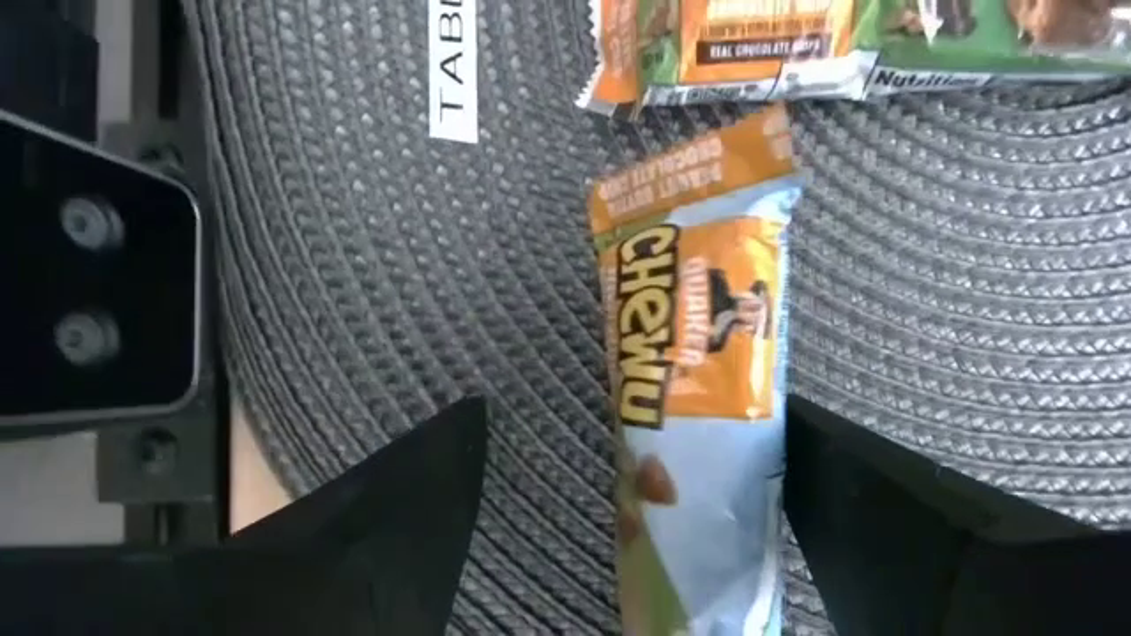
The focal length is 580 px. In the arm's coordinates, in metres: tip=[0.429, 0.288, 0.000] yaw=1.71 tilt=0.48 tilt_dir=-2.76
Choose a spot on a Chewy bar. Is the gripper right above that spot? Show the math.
Chewy bar: at (693, 373)
Going straight down, the gripper lands at: (625, 417)
Error right in the picture ≈ 0.011 m
Error up in the picture ≈ 0.009 m
Picture right, in the arm's axes = (cos(yaw), sin(yaw)) = (cos(1.71), sin(1.71)) = (-0.139, 0.990)
Picture up, in the arm's axes = (-sin(yaw), cos(yaw)) = (-0.990, -0.139)
Move = error right * picture right + error up * picture up = 0.011 * (-0.139, 0.990) + 0.009 * (-0.990, -0.139) = (-0.010, 0.010) m
Goal = tip + move = (0.429, 0.288) + (-0.010, 0.010) = (0.419, 0.298) m
Distance to move = sqrt((-0.010)^2 + 0.010^2) = 0.014 m
Lined up (within 0.02 m)? 0.014 < 0.02, so yes
